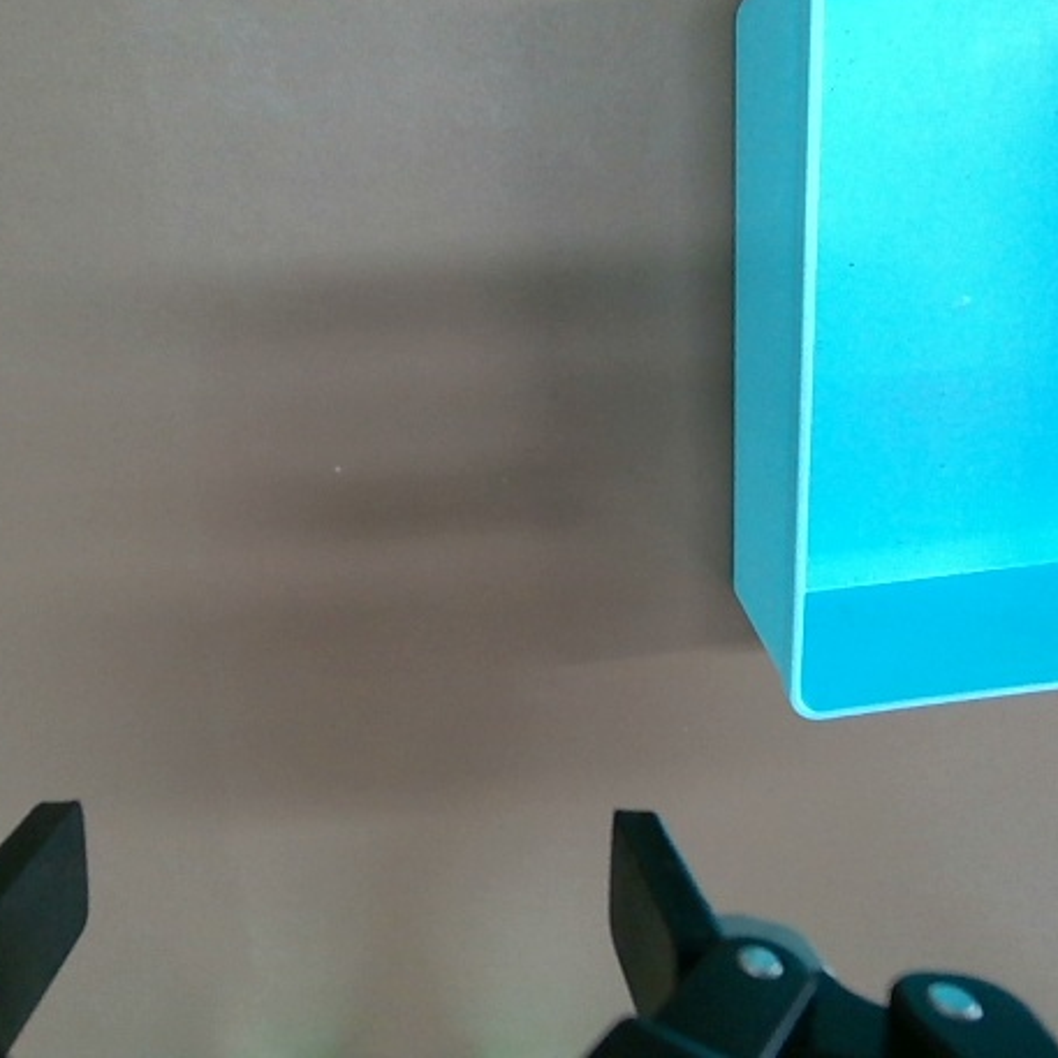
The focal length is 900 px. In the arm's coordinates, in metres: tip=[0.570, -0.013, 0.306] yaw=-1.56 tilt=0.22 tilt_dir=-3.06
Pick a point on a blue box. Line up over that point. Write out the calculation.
Blue box: pixel (943, 276)
Going straight down, the gripper lands at: (376, 426)
Gap right in the picture ≈ 0.278 m
Gap up in the picture ≈ 0.071 m
Picture right, in the arm's axes = (cos(yaw), sin(yaw)) = (cos(-1.56), sin(-1.56)) = (0.011, -1.000)
Picture up, in the arm's axes = (-sin(yaw), cos(yaw)) = (1.000, 0.011)
Move = gap right × picture right + gap up × picture up = 0.278 × (0.011, -1.000) + 0.071 × (1.000, 0.011) = (0.074, -0.277) m
Target = tip + move = (0.570, -0.013) + (0.074, -0.277) = (0.644, -0.290) m
Distance to move = √(0.074² + (-0.277)²) = 0.287 m
Lined up before moving (within 0.02 m)? 0.287 ≥ 0.02, so no
